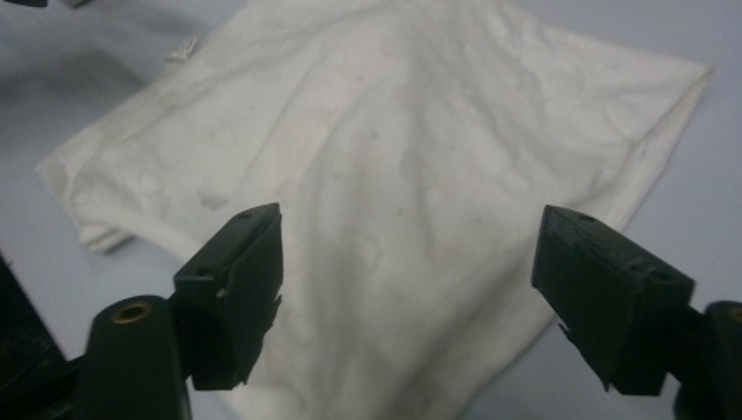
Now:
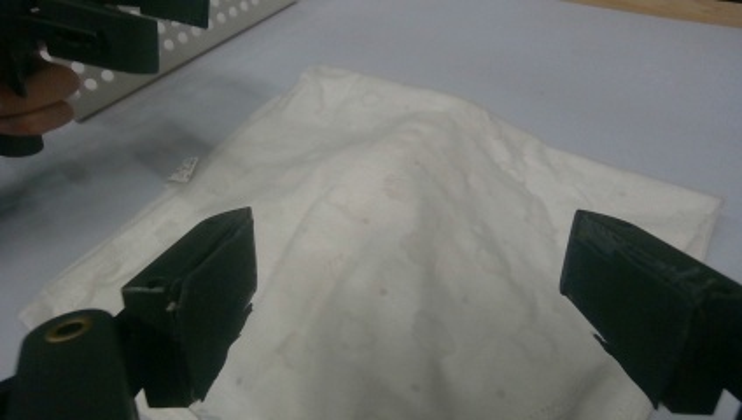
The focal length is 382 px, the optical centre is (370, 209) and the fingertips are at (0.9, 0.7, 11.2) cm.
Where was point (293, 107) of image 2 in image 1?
out of view
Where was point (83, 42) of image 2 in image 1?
out of view
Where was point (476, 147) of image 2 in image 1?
[475, 22]
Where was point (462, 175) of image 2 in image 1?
[459, 47]
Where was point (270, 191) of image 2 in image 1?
[268, 60]
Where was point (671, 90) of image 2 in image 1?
out of view
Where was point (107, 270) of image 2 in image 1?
[113, 132]
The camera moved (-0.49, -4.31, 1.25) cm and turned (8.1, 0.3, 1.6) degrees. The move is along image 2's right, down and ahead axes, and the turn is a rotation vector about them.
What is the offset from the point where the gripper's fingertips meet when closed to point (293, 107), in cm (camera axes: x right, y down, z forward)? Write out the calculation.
In image 1: out of view, so can't triangulate
Estimated depth ≈ 28.3 cm
Right of the camera = (x - centre x) * depth / focal length = (293 - 370) * 28.3 / 382 = -5.7 cm
Down from the camera = (y - centre y) * depth / focal length = (107 - 209) * 28.3 / 382 = -7.6 cm
Offset = (right, down, depth) - fingertips = (-5.7, -7.6, 28.3) - (0.9, 0.7, 11.2) = (-6.6, -8.3, 17.1) cm
Between the fingers? no
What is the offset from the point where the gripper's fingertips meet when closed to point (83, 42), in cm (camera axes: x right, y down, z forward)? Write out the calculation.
In image 1: out of view, so can't triangulate
Estimated depth ≈ 19.3 cm
Right of the camera ≈ -14.7 cm
Down from the camera ≈ -8.5 cm
Offset = (right, down, depth) - fingertips = (-14.7, -8.5, 19.3) - (0.9, 0.7, 11.2) = (-15.6, -9.2, 8.1) cm
Between the fingers? no
